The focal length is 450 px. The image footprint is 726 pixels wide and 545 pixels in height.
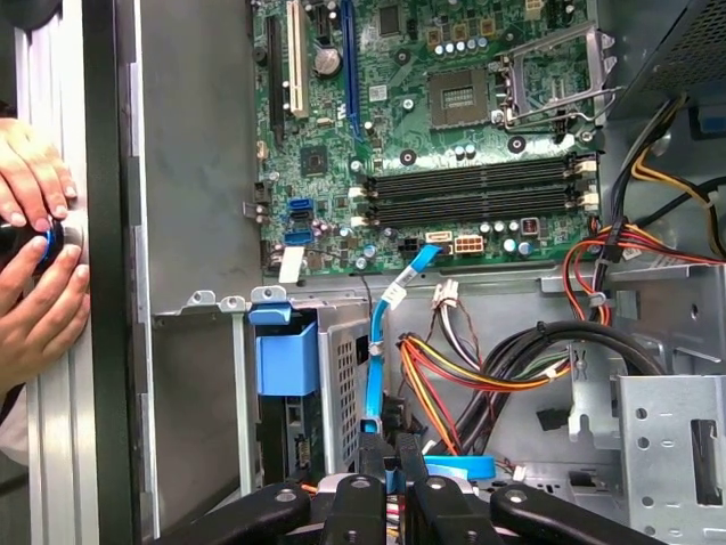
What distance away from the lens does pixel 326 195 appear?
34.2cm

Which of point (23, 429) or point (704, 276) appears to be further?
point (23, 429)

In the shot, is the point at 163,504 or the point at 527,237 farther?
the point at 527,237

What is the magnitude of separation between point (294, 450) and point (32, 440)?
384 millimetres

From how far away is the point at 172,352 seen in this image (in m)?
0.249

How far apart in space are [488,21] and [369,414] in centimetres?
27.1

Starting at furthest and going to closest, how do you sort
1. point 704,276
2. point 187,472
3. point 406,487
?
point 187,472 > point 704,276 > point 406,487

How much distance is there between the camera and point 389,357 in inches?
13.09

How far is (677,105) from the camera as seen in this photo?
271mm

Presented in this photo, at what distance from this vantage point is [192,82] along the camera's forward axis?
288 mm

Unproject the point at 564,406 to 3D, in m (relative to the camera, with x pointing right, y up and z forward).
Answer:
(0.139, -0.092, 0.307)

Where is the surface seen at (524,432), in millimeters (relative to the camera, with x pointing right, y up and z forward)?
(114, -113, 314)

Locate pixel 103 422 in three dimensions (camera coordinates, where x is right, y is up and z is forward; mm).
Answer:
(-116, -67, 199)

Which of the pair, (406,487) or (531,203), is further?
(531,203)

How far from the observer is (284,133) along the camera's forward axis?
35.1cm

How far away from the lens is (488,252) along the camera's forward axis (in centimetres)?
31.0

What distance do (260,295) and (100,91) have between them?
0.119 metres

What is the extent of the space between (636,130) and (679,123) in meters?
0.025

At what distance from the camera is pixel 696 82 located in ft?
0.829

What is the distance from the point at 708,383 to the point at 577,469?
18.5 centimetres

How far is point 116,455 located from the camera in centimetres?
19.7

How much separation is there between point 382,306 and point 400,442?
13.5 cm

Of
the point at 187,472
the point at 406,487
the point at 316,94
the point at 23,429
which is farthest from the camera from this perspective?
the point at 23,429
